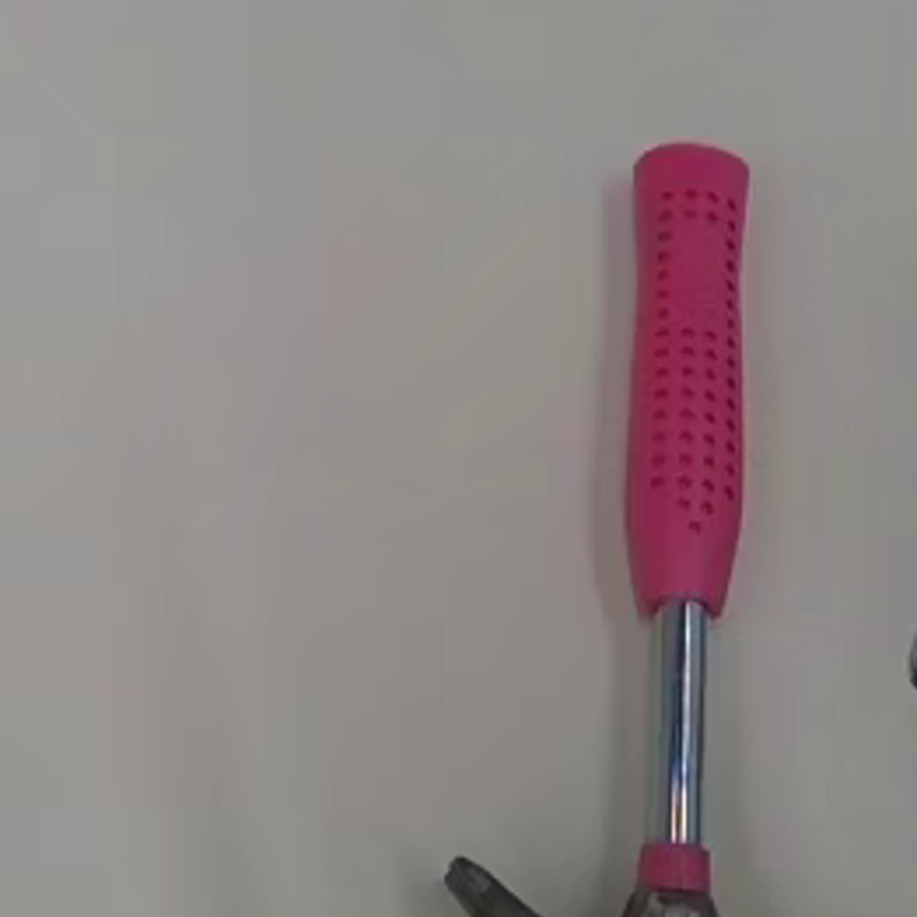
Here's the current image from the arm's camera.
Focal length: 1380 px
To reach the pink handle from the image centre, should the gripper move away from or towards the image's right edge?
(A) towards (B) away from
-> A
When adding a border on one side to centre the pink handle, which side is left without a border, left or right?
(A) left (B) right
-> A
